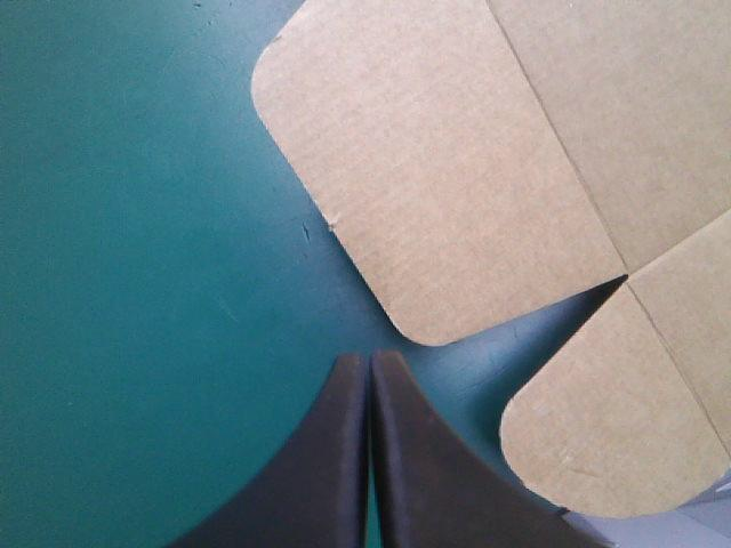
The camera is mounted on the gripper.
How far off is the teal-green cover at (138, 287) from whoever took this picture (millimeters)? The depth is 272 mm.
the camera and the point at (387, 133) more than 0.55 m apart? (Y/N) N
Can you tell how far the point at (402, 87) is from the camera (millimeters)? Maybe 273 mm.
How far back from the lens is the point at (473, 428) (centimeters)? Somewhere near 25.7 cm.
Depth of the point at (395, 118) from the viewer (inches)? I'd say 10.7 in.
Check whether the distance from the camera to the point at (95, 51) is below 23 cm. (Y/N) N
